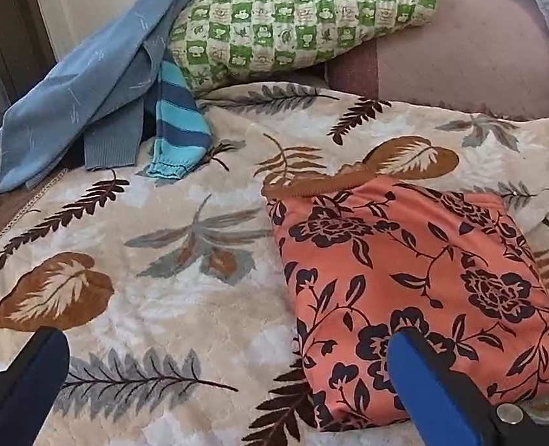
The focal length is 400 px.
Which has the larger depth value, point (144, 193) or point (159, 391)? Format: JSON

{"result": "point (144, 193)"}

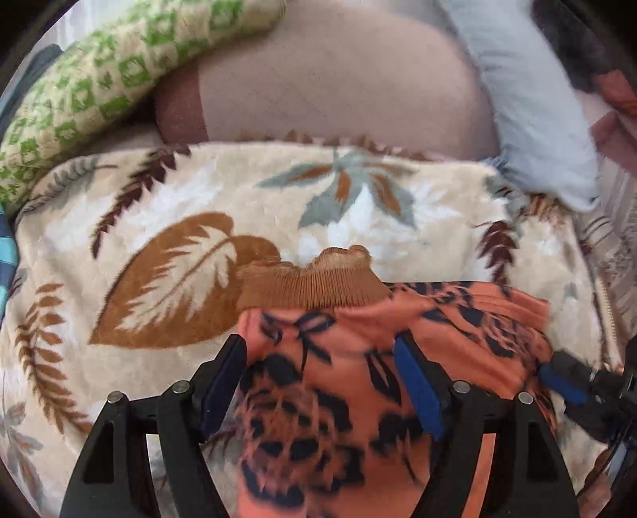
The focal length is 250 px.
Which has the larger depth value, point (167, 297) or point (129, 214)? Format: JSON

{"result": "point (129, 214)"}

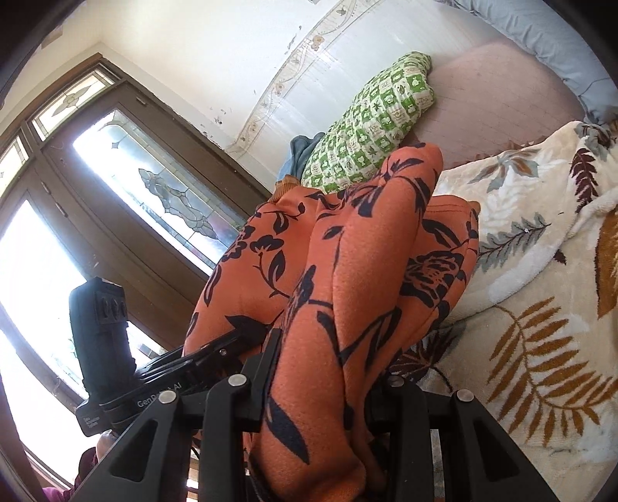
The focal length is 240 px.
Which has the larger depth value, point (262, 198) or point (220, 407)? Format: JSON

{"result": "point (262, 198)"}

